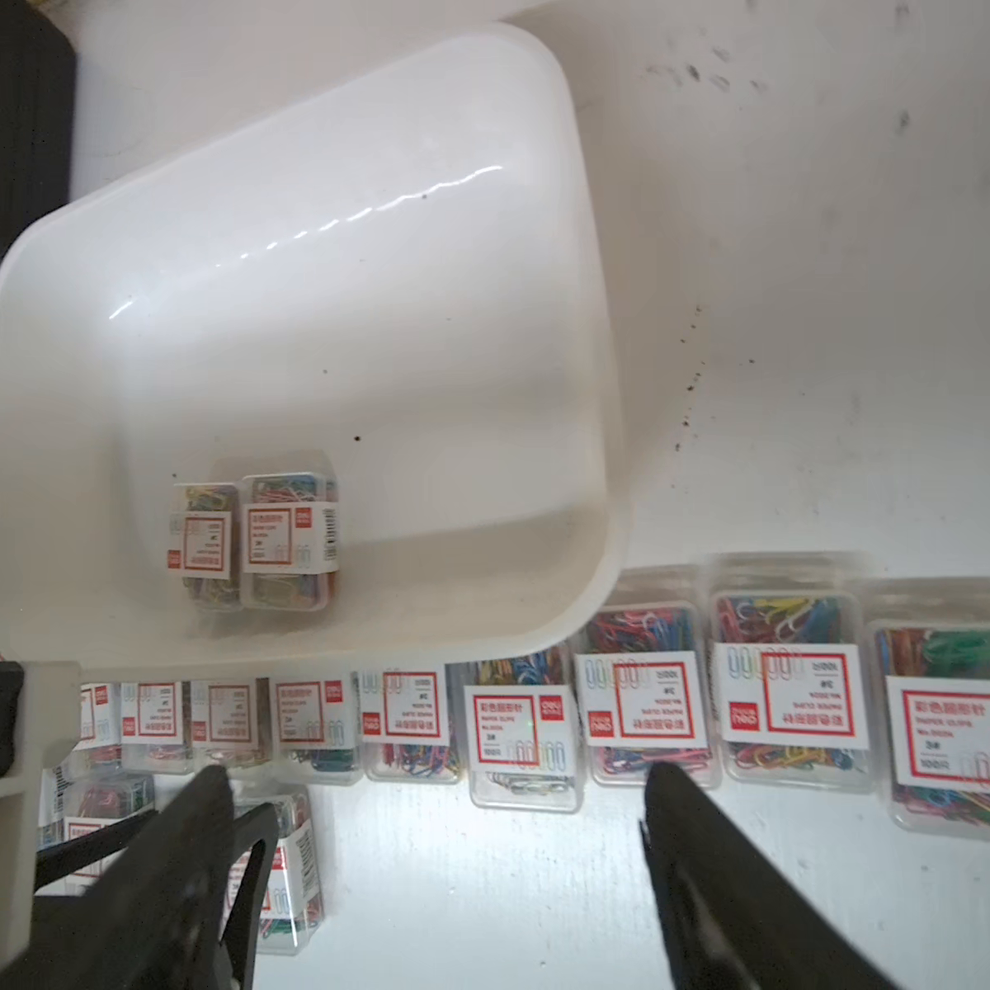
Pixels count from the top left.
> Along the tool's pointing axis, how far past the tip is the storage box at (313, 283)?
28.3 cm.
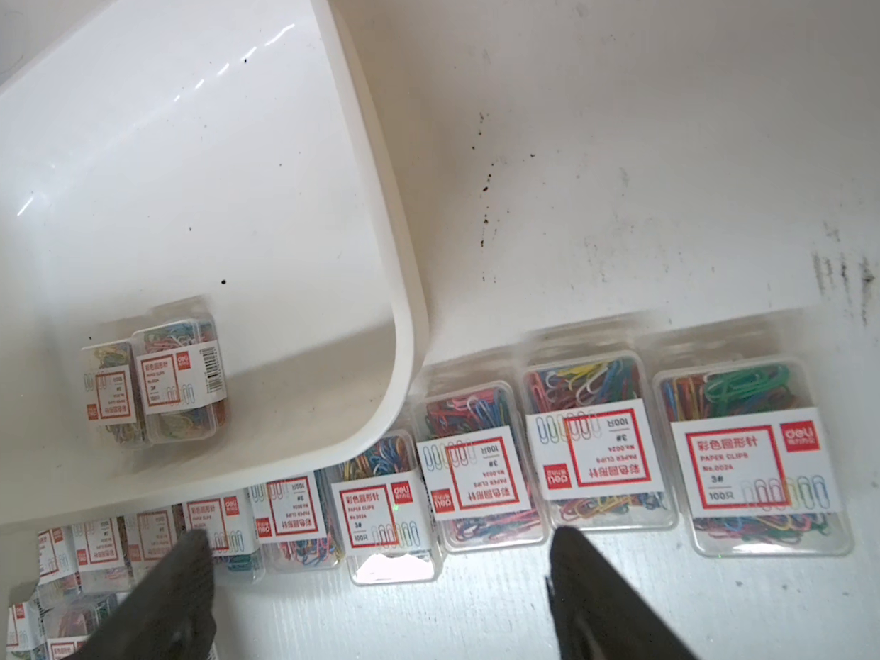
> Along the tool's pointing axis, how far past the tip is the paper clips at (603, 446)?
9.1 cm.
